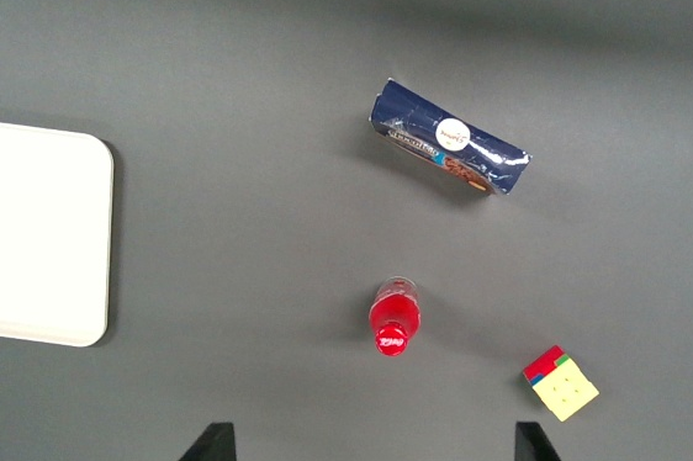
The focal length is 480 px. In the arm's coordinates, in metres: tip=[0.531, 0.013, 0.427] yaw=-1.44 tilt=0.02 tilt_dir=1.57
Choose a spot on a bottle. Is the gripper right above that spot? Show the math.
Bottle: pixel (396, 307)
Where the gripper would land: (400, 266)
Gap right in the image: about -0.001 m
Gap up in the image: about -0.022 m
Image right, in the arm's axes = (cos(yaw), sin(yaw)) = (cos(-1.44), sin(-1.44)) = (0.130, -0.991)
Image up, in the arm's axes = (-sin(yaw), cos(yaw)) = (0.991, 0.130)
Move = gap right * image right + gap up * image up = -0.001 * (0.130, -0.991) + (-0.022) * (0.991, 0.130) = (-0.022, -0.002) m
Target = tip + move = (0.531, 0.013) + (-0.022, -0.002) = (0.509, 0.011) m
Length of the move = sqrt((-0.022)^2 + (-0.002)^2) = 0.022 m
Lined up (within 0.02 m)? 0.022 >= 0.02, so no
